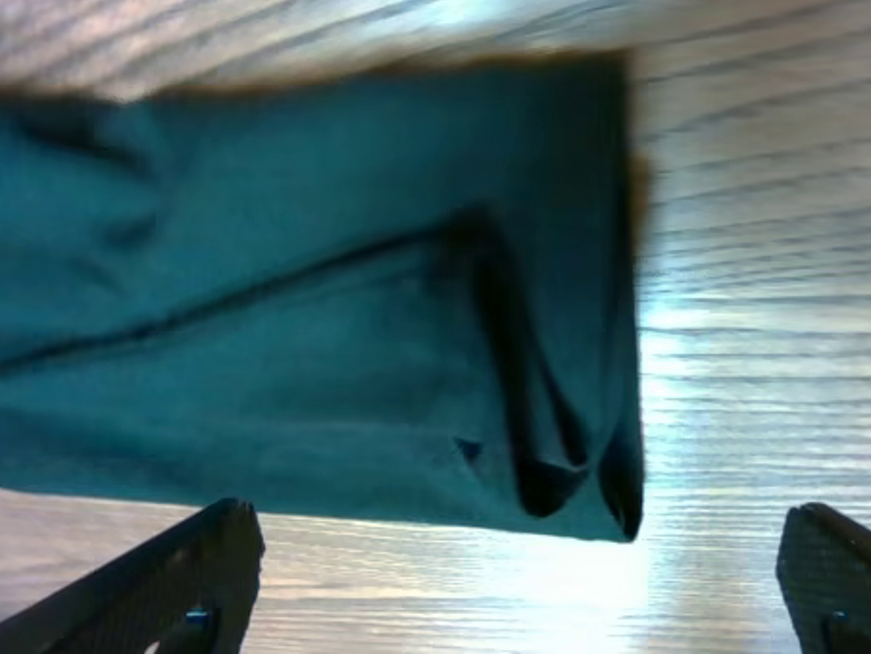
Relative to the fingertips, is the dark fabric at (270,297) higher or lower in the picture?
The dark fabric at (270,297) is higher in the picture.
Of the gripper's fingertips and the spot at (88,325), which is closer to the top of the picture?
The spot at (88,325) is closer to the top edge than the gripper's fingertips.
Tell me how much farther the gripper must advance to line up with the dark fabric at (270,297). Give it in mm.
103 mm in the pointing direction.
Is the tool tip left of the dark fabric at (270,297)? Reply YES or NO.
NO.
